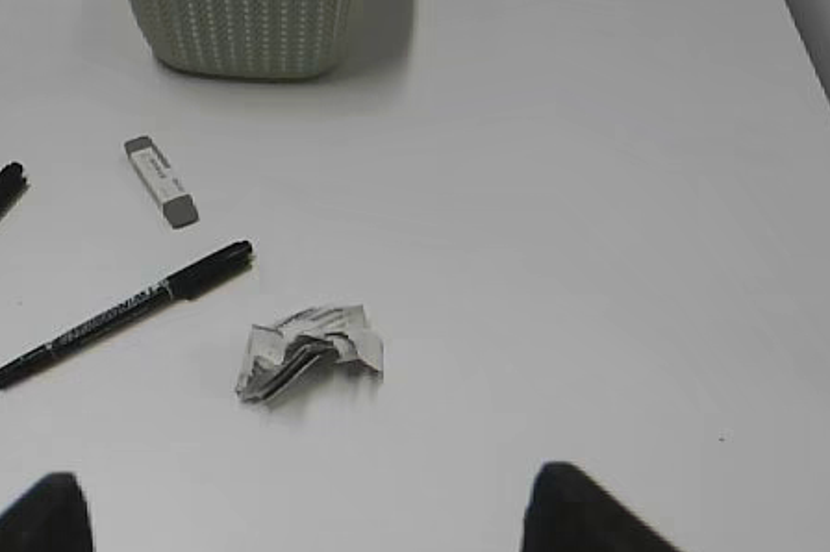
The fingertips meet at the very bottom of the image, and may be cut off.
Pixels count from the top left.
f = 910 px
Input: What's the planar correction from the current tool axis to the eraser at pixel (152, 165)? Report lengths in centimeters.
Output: 7.9 centimeters to the left / 3.9 centimeters down
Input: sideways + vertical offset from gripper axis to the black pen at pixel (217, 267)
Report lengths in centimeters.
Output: 4.1 centimeters to the left / 7.5 centimeters down
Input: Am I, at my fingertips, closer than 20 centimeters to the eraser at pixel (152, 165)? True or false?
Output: false
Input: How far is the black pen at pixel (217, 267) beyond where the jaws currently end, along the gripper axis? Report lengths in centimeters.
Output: around 32.5 centimeters
